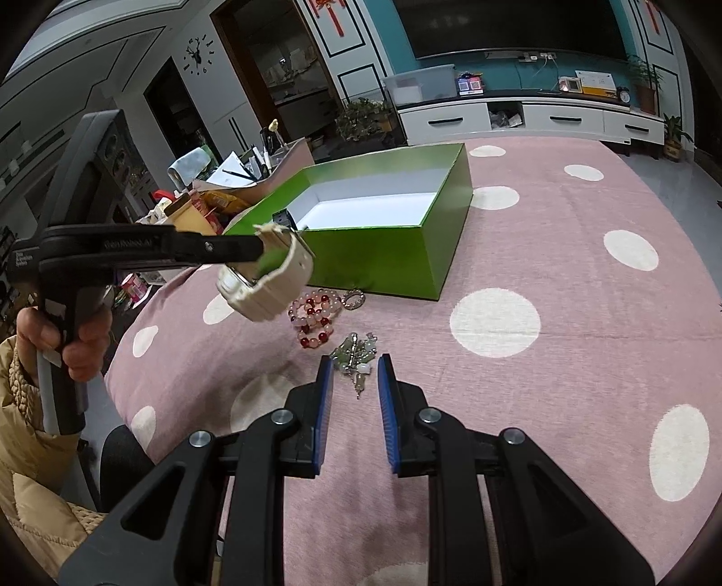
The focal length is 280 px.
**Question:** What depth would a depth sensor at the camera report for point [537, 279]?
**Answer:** 0.205 metres

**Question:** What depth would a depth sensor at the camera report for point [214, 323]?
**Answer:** 0.325 metres

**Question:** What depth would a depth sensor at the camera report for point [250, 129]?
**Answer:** 2.360 metres

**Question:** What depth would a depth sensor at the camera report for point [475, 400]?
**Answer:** 0.158 metres

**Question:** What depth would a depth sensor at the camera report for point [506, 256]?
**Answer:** 0.237 metres

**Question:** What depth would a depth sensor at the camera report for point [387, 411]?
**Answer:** 0.086 metres

